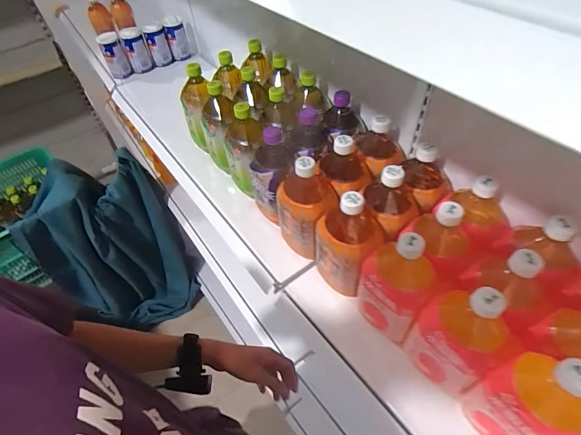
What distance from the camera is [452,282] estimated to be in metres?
0.470

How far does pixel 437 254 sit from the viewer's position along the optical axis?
483mm

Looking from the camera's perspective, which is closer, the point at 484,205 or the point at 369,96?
the point at 484,205

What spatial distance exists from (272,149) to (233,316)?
1.253 meters

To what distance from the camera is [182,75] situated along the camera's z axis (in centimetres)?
111.5

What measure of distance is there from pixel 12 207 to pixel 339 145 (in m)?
1.343

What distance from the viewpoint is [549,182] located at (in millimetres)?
469

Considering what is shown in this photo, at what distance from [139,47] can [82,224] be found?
62.9 cm

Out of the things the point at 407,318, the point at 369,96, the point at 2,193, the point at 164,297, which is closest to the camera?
the point at 407,318

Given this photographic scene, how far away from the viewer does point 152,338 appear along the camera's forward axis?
537 mm

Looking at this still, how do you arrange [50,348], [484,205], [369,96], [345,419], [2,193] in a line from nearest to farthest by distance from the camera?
[50,348], [484,205], [369,96], [345,419], [2,193]

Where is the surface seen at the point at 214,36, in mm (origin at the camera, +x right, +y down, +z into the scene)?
(-278, -660, 1270)

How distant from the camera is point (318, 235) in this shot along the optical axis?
54.7 cm

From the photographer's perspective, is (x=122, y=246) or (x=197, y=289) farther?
(x=197, y=289)

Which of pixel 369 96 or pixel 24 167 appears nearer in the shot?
pixel 369 96

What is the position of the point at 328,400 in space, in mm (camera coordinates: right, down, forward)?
(98, 473, 903)

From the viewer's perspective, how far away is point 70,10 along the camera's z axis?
1.596 meters

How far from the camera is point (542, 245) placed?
1.507 feet

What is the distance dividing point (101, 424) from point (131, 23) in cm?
116.1

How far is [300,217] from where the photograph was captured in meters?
0.556

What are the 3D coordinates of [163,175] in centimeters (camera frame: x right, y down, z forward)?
(-53.0, -17.7, 145.7)

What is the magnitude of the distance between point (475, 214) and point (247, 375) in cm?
43.7

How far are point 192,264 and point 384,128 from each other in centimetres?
128.7
